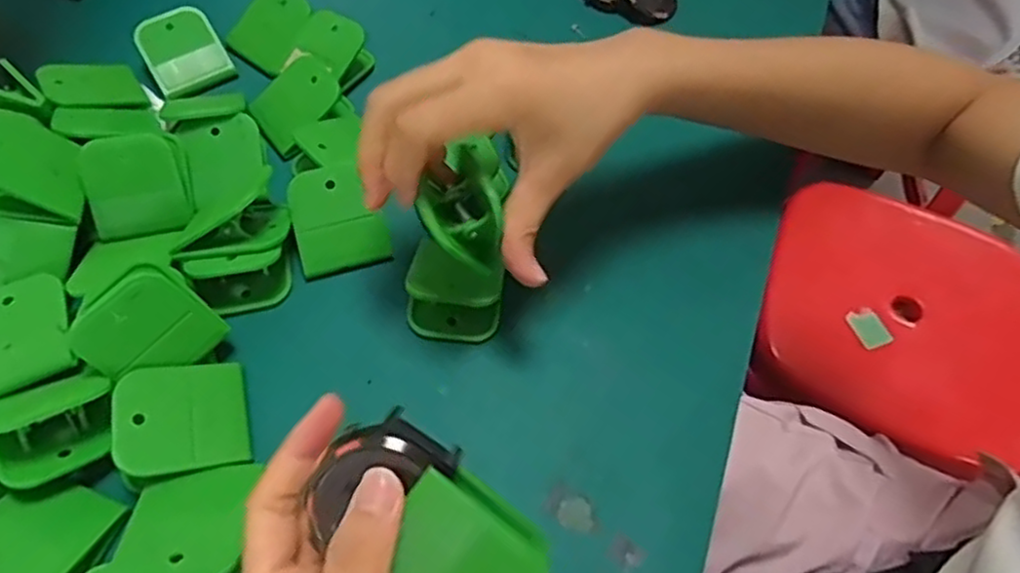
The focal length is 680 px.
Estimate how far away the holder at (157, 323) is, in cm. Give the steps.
Opposite edges: (96, 373), (186, 284)
True size: about 5.7 cm
Size in pixels = sqrt((186 - 96)^2 + (373 - 284)^2) = 127 px
Distance = focal length * true size / size in pixels = 680 * 5.7 / 127 = 30.5 cm
